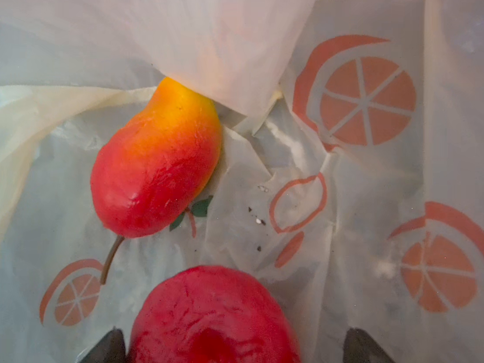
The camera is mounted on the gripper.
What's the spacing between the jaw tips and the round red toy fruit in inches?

0.4 inches.

